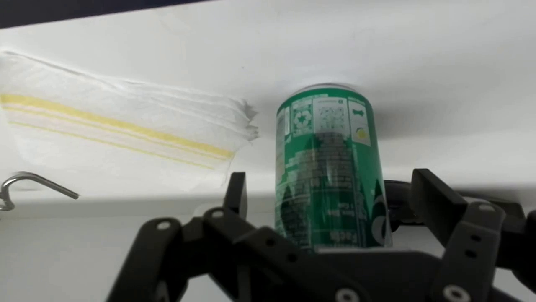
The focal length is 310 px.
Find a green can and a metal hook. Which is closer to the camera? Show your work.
Green can: pixel (328, 159), depth: about 14.7 cm
Metal hook: pixel (42, 180), depth: about 30.8 cm
Depths: 14.7 < 30.8
Answer: green can
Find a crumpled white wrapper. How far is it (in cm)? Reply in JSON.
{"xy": [112, 130], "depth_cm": 21.4}
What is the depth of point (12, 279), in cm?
43.8
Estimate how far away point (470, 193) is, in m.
0.326
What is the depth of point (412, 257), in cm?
9.1
